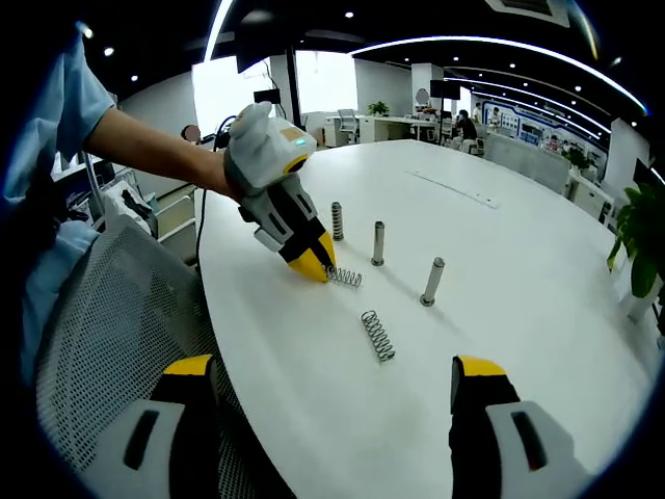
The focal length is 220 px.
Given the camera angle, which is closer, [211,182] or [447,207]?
[211,182]

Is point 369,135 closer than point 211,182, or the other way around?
point 211,182

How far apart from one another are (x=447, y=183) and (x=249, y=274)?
0.530 m

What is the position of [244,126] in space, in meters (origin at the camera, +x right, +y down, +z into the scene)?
(-0.073, -0.104, 0.140)

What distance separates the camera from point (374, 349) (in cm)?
18.9

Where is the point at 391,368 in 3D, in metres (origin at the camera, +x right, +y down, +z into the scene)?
(0.048, 0.098, 0.172)

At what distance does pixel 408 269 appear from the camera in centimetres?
27.1

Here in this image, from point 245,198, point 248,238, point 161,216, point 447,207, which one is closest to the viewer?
point 245,198

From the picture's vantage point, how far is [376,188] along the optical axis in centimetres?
49.0

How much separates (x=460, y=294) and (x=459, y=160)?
30.88 inches

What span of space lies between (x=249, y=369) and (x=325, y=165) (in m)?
0.645

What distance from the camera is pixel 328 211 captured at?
0.411 metres

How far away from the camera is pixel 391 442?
119mm

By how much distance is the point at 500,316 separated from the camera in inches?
7.70

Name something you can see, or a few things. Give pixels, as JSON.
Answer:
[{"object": "mesh office chair", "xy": [136, 311]}]

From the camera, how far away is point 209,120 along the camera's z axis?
3.101 meters

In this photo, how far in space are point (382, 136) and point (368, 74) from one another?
2287 mm

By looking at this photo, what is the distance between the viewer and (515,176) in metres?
0.656
